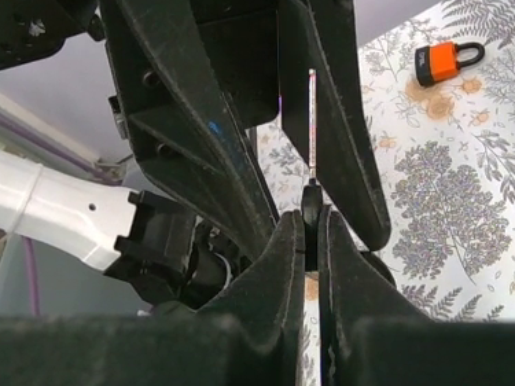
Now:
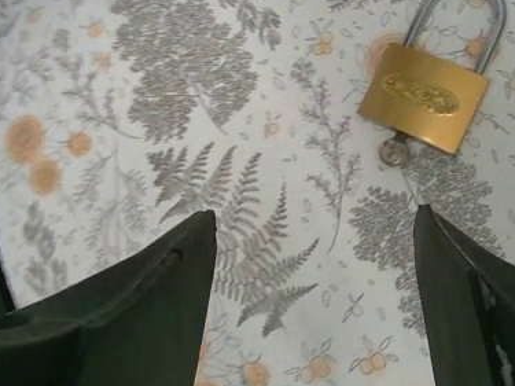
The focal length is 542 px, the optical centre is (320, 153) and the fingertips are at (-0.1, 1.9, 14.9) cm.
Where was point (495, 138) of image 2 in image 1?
out of view
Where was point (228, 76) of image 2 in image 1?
[484, 235]
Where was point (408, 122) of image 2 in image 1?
out of view
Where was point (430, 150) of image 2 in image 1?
out of view
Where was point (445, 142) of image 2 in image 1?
out of view
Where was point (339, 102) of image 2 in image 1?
out of view
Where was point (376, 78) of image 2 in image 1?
out of view
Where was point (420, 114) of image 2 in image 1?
out of view
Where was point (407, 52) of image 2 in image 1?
out of view
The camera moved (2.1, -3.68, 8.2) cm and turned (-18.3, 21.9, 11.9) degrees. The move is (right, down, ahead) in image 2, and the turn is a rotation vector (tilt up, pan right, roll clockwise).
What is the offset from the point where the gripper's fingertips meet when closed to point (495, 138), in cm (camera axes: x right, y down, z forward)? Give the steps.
In image 1: out of view, so can't triangulate
Depth: about 32.4 cm
Right of the camera = (x - centre x) * depth / focal length = (495 - 320) * 32.4 / 542 = 10.5 cm
Down from the camera = (y - centre y) * depth / focal length = (138 - 153) * 32.4 / 542 = -0.9 cm
Offset = (right, down, depth) - fingertips = (10.5, -0.9, 32.4) - (-0.1, 1.9, 14.9) = (10.6, -2.8, 17.5) cm
Between the fingers? no
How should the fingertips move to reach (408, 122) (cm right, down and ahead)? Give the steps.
In image 1: out of view, so can't triangulate
Depth: about 32.5 cm
Right of the camera = (x - centre x) * depth / focal length = (408 - 320) * 32.5 / 542 = 5.3 cm
Down from the camera = (y - centre y) * depth / focal length = (122 - 153) * 32.5 / 542 = -1.9 cm
Offset = (right, down, depth) - fingertips = (5.3, -1.9, 32.5) - (-0.1, 1.9, 14.9) = (5.4, -3.8, 17.6) cm
Between the fingers? no
